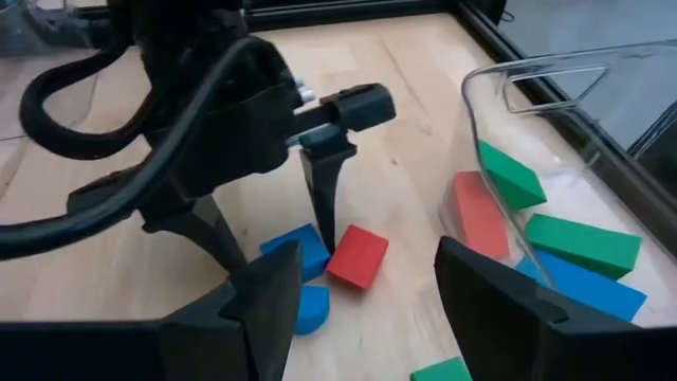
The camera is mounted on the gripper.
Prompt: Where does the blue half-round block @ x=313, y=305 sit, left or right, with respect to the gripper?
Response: That's left.

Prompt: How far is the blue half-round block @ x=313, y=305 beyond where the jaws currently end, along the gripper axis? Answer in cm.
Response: 6.4 cm ahead.

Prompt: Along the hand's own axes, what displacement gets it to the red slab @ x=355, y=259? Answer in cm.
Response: The gripper should go 0.2 cm left, 6.3 cm down and 9.6 cm forward.

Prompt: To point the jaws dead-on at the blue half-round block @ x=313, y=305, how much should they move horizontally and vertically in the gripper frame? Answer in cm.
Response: You'd move 2.7 cm left and 7.3 cm down.

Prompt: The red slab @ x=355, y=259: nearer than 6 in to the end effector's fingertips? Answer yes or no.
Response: Yes

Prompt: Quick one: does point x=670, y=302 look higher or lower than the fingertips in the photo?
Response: In the photo, point x=670, y=302 appears lower than the fingertips.

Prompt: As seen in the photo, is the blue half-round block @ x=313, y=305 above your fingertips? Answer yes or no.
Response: No.

